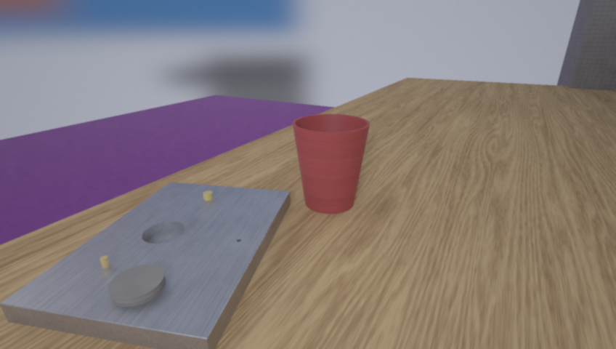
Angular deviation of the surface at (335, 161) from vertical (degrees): 7 degrees
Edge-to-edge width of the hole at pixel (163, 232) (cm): 3.9 cm
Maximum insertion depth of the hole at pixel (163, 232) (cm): 0.9 cm
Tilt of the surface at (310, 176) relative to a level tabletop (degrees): 82 degrees
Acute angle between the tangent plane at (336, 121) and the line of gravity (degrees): 8 degrees
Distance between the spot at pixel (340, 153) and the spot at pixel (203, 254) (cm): 16.8 cm
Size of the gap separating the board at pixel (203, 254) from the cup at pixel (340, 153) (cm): 1.6 cm
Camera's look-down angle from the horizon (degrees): 23 degrees
